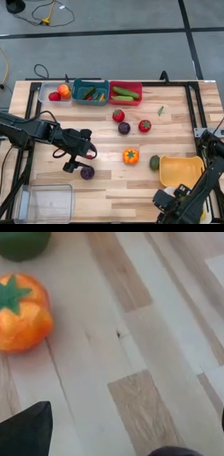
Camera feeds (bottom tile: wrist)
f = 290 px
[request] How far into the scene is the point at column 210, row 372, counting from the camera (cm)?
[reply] 29.9 centimetres
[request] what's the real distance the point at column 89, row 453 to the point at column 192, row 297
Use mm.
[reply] 211 millimetres
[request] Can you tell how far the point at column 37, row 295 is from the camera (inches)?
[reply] 11.0 inches
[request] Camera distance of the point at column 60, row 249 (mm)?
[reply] 383 millimetres
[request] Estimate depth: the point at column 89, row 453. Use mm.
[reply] 258 millimetres
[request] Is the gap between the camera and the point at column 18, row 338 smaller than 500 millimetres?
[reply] yes
